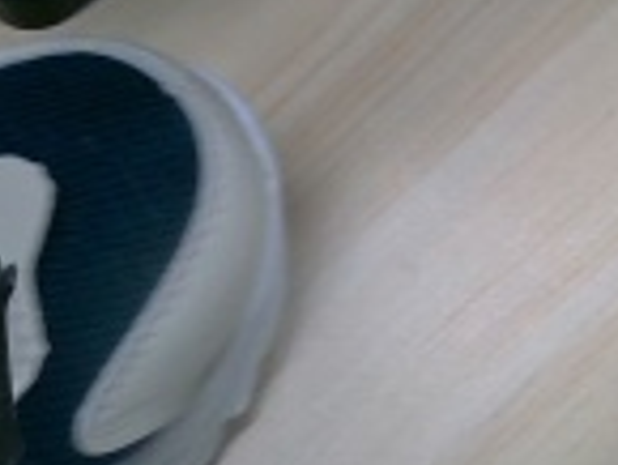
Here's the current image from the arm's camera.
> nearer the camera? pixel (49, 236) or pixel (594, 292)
Should be pixel (49, 236).
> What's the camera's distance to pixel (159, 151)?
Somewhere near 14.2 cm.
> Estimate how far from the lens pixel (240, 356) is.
Looks like 15.8 cm.
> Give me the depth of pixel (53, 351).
About 13.3 cm from the camera.
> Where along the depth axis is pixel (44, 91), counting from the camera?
Approximately 14.5 cm.
